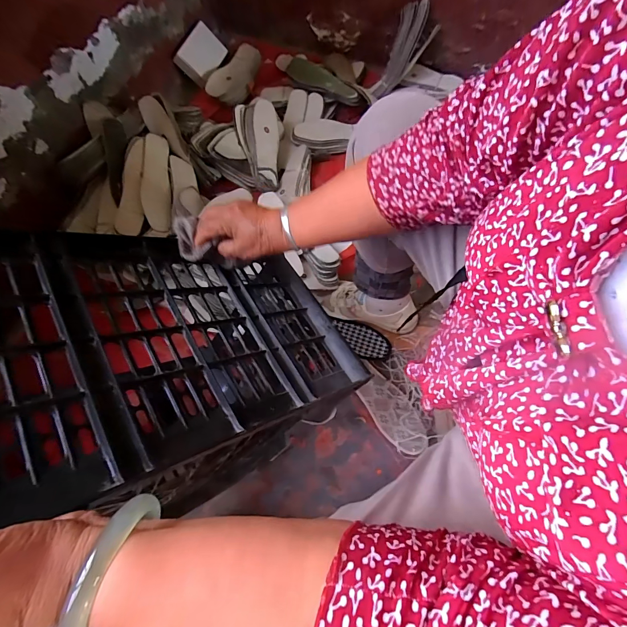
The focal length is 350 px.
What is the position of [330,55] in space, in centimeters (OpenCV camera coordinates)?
(5.5, -84.2, 113.5)

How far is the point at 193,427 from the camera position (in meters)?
0.317

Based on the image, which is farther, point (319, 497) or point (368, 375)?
point (319, 497)

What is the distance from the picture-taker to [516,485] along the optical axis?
0.191 m

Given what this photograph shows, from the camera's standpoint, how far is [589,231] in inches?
6.17

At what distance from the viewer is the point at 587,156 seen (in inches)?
6.86

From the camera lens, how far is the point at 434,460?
0.375 m

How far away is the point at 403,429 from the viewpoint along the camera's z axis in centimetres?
70.5

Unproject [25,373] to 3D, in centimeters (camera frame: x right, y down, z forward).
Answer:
(-22.3, 4.7, 27.0)

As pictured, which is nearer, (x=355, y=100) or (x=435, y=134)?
(x=435, y=134)

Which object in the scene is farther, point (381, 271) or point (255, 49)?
point (255, 49)

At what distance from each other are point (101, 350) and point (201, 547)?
0.670 feet

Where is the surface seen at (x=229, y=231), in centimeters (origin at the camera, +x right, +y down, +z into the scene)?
(-9.9, -9.7, 41.2)

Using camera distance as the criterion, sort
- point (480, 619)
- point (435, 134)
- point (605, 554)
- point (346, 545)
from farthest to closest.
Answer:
point (435, 134) → point (346, 545) → point (480, 619) → point (605, 554)

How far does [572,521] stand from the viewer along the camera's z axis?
15.0 centimetres

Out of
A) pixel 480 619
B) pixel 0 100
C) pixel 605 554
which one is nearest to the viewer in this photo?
pixel 605 554

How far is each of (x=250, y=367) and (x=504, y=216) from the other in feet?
0.957

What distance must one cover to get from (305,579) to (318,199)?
33.3 cm

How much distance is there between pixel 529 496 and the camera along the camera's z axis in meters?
0.182

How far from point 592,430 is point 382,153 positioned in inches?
11.15

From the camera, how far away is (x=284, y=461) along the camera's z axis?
0.709 meters

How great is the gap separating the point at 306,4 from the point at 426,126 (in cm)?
108.3

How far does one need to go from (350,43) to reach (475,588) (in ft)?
4.383
